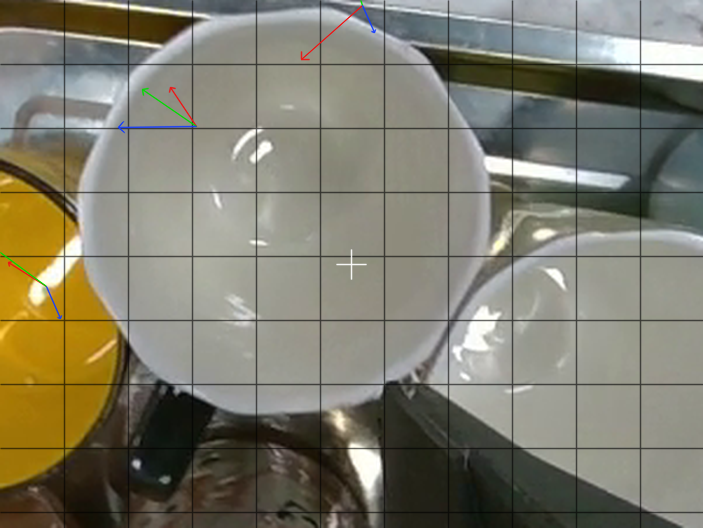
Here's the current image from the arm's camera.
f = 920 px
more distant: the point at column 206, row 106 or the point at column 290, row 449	the point at column 290, row 449
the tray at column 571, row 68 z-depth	291 mm
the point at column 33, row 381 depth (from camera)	279 mm
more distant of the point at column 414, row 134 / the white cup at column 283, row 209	the white cup at column 283, row 209
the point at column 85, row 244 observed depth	184 mm
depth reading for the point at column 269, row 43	185 mm
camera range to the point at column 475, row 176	187 mm
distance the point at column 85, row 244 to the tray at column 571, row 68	170 mm
